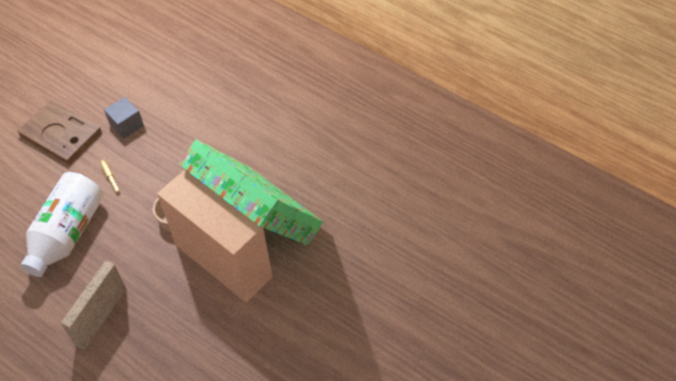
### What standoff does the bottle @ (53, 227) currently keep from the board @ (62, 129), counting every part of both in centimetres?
4.9

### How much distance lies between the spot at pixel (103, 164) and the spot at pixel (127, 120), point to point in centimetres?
7.2

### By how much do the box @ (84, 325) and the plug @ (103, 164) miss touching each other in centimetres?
14.6

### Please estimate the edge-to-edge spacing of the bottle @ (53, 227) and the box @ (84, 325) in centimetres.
7.4

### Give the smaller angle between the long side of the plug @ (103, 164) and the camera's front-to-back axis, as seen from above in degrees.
27

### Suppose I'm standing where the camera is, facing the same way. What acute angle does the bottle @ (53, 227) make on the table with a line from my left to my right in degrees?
70

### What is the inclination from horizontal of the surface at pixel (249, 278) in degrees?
90

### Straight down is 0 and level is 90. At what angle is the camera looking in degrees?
34

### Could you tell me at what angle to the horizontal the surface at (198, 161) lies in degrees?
27

